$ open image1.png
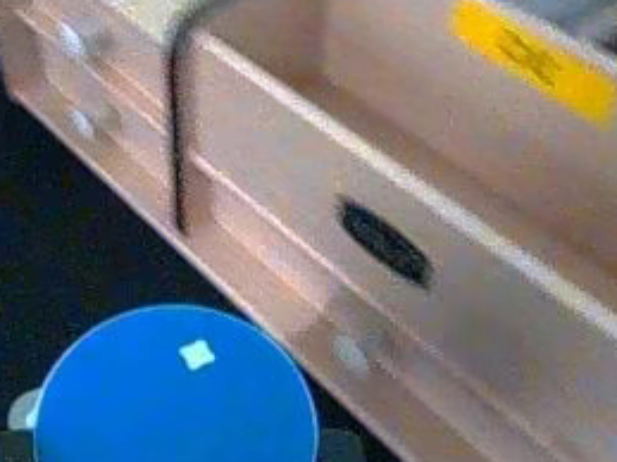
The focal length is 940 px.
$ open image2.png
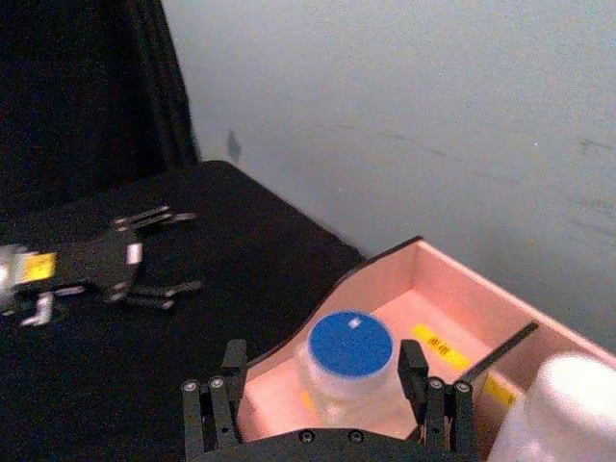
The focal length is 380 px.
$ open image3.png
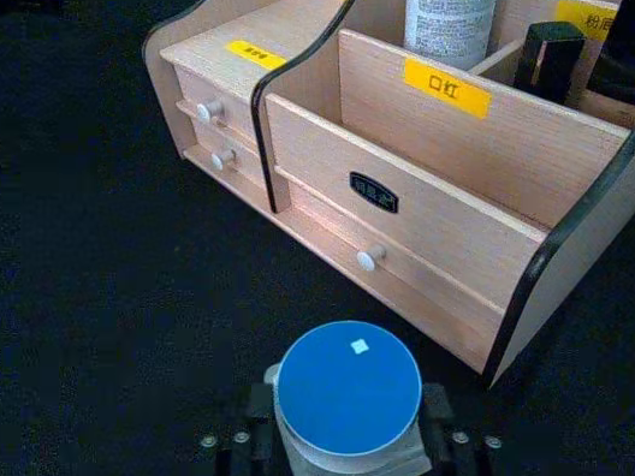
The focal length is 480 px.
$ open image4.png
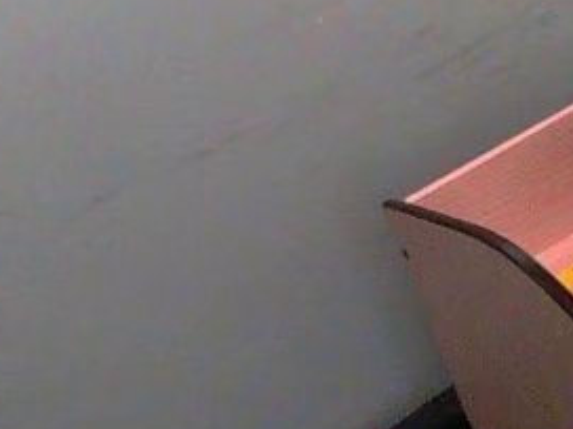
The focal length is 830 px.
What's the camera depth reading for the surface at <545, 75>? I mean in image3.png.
About 8.4 inches.
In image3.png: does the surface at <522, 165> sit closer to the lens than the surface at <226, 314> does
Yes.
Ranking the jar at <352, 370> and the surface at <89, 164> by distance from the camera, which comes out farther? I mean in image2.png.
The surface at <89, 164> is the more distant one.
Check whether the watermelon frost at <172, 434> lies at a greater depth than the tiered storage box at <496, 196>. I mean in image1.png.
No.
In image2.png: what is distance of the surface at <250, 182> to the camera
Somewhere near 29.0 inches.
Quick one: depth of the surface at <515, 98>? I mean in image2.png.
11.3 inches from the camera.
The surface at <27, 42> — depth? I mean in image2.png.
27.0 inches from the camera.
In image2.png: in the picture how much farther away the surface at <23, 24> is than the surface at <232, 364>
It's 20.8 inches farther away.
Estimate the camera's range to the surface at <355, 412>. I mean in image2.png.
Maybe 9.4 inches.
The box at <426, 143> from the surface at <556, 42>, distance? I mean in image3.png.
Roughly 3.1 inches in a straight line.
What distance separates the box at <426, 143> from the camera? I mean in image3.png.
Maybe 10.3 inches.
